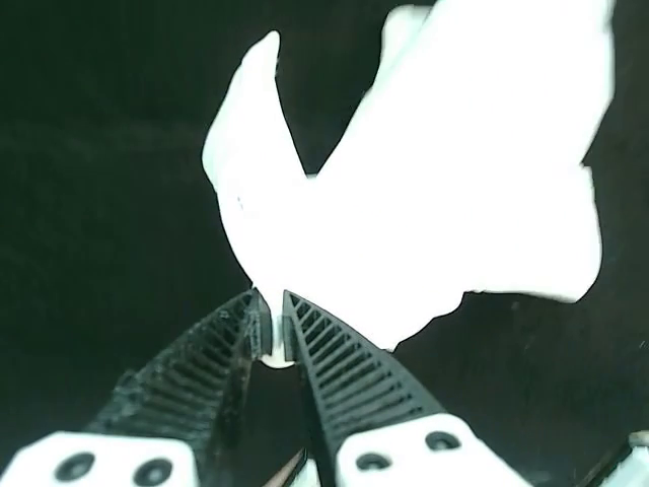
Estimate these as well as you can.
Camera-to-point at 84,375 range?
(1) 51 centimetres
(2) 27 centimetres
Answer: 2
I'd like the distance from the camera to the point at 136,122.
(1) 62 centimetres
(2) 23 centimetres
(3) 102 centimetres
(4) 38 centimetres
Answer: 2
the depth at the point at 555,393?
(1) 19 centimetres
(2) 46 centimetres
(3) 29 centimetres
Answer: 3
